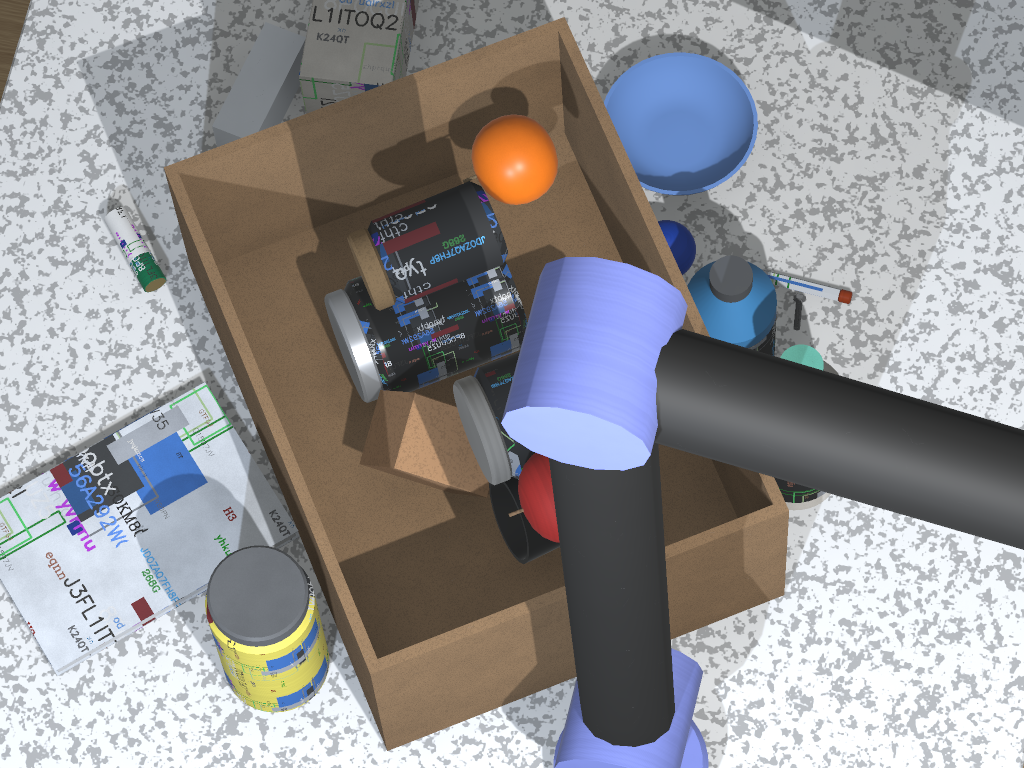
depth of the block at <262, 86>:
3.16 m
depth of the jar at <267, 628>:
2.89 m
depth of the bowl at <683, 122>:
3.18 m
depth of the spot at pixel <103, 677>:
3.04 m
depth of the spot at pixel <40, 374>:
3.13 m
depth of the battery at <135, 249>:
3.15 m
